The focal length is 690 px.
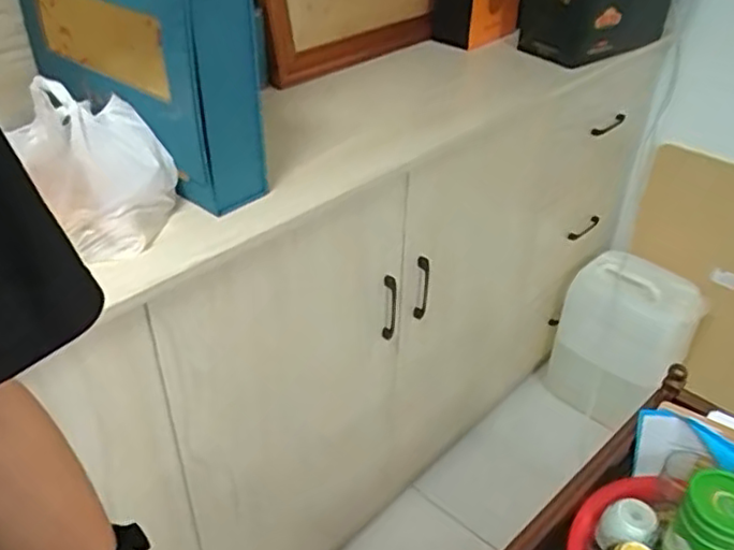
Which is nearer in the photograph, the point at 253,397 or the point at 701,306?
the point at 253,397

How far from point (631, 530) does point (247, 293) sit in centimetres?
53.6

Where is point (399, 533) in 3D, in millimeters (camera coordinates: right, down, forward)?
(68, 537, 1422)

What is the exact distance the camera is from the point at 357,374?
3.650 feet

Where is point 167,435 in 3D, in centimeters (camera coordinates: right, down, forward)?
(-25.5, 20.6, 88.3)

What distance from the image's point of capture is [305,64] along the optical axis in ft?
3.808

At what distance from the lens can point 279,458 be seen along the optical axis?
1.044 metres

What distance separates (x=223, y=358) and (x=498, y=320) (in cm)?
66.3

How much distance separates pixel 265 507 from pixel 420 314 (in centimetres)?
39.9

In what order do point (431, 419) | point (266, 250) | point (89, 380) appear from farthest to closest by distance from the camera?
point (431, 419)
point (266, 250)
point (89, 380)

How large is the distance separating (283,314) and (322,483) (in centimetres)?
41.6

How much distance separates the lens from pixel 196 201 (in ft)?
2.789

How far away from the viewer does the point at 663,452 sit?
2.943 ft

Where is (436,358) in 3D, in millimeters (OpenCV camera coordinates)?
(130, 157, 1291)

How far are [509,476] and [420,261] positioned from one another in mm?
690

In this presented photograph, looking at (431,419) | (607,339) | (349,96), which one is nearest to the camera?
(349,96)

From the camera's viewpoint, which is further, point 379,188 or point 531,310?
point 531,310

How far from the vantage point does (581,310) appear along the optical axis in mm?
1620

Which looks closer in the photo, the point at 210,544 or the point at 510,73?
the point at 210,544

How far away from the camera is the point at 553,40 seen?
1.205 metres

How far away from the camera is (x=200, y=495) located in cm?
96.3

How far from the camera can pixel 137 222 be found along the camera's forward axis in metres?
0.790

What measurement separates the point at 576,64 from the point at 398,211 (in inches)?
19.40
